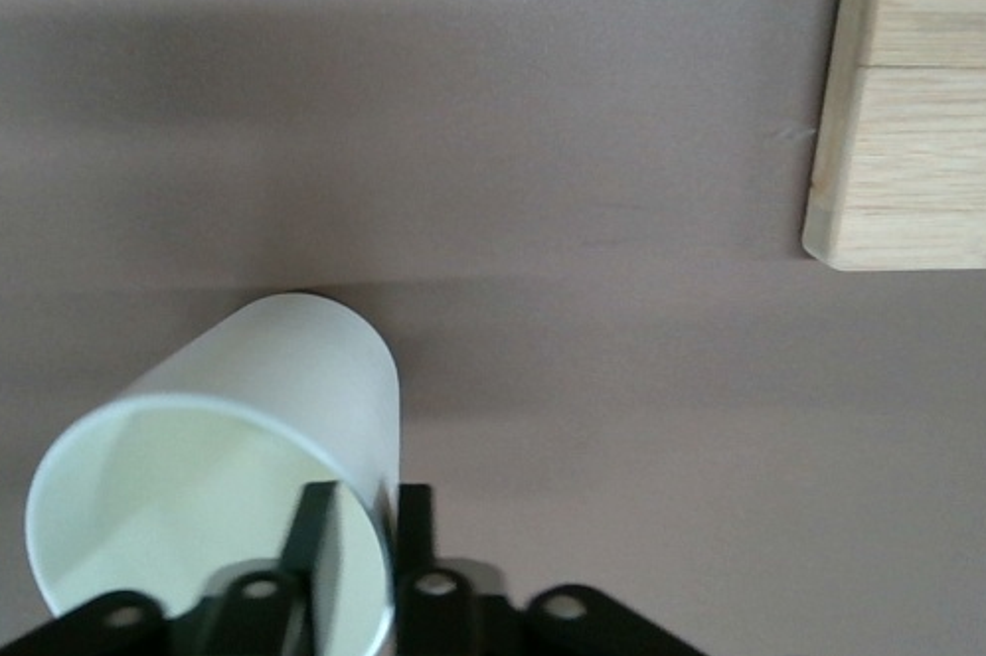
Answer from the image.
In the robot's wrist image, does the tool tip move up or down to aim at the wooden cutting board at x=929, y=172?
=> up
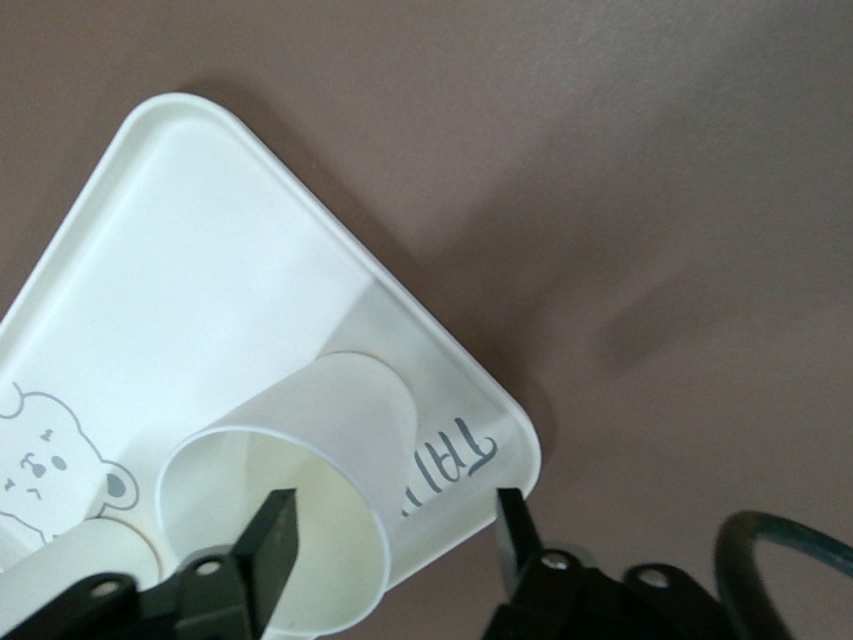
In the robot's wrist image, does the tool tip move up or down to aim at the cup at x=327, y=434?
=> up
